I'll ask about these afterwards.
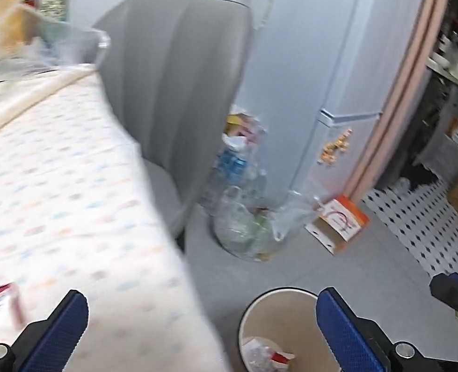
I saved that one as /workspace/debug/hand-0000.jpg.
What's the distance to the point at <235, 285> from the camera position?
~102.8 centimeters
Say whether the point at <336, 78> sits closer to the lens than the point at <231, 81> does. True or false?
false
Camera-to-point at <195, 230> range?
~119.3 centimeters
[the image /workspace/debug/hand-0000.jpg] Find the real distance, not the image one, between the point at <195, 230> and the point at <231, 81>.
~77.7 centimeters
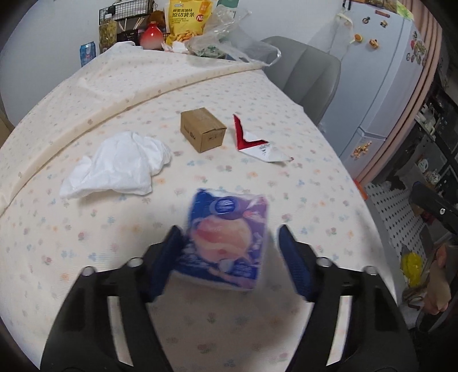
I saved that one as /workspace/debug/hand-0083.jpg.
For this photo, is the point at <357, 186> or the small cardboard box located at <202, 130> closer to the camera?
the small cardboard box located at <202, 130>
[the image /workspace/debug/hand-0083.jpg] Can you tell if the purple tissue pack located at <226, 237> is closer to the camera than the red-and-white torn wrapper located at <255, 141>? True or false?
true
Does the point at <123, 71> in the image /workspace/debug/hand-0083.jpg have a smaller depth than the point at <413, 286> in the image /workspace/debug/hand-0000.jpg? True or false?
true
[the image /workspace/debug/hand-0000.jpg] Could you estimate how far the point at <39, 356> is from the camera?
~5.7 centimeters
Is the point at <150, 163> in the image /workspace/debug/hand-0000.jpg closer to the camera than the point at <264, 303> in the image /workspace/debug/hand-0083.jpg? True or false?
false
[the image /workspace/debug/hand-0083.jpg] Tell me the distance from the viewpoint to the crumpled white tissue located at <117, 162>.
~11.9 centimeters
